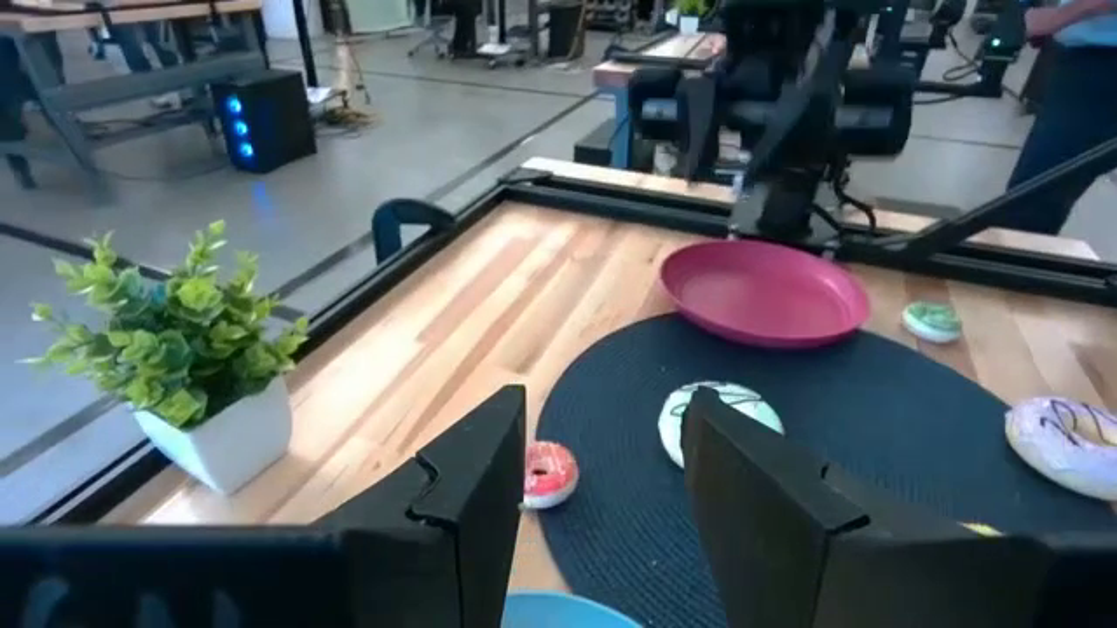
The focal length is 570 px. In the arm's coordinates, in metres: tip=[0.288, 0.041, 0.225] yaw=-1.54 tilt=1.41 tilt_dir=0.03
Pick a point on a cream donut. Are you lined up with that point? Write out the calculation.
Cream donut: at (1060, 430)
Going straight down, the gripper lands: below the image
Error right in the image ≈ 0.346 m
Error up in the image ≈ 0.222 m
Image right, in the arm's axes = (cos(yaw), sin(yaw)) = (cos(-1.54), sin(-1.54)) = (0.031, -1.000)
Image up, in the arm's axes = (-sin(yaw), cos(yaw)) = (1.000, 0.031)
Move = error right · image right + error up · image up = 0.346 · (0.031, -1.000) + 0.222 · (1.000, 0.031) = (0.233, -0.339) m
New position = tip + move = (0.288, 0.041) + (0.233, -0.339) = (0.521, -0.298) m
Distance to move = √(0.233² + (-0.339)²) = 0.411 m
Lined up (within 0.02 m)? 0.411 ≥ 0.02, so no
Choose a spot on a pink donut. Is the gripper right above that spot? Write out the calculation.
Pink donut: at (548, 459)
Going straight down, the gripper lands: below the image
Error right in the image ≈ -0.014 m
Error up in the image ≈ 0.210 m
Image right, in the arm's axes = (cos(yaw), sin(yaw)) = (cos(-1.54), sin(-1.54)) = (0.031, -1.000)
Image up, in the arm's axes = (-sin(yaw), cos(yaw)) = (1.000, 0.031)
Move = error right · image right + error up · image up = -0.014 · (0.031, -1.000) + 0.210 · (1.000, 0.031) = (0.210, 0.021) m
New position = tip + move = (0.288, 0.041) + (0.210, 0.021) = (0.498, 0.062) m
Distance to move = √(0.210² + 0.021²) = 0.211 m
Lined up (within 0.02 m)? 0.211 ≥ 0.02, so no
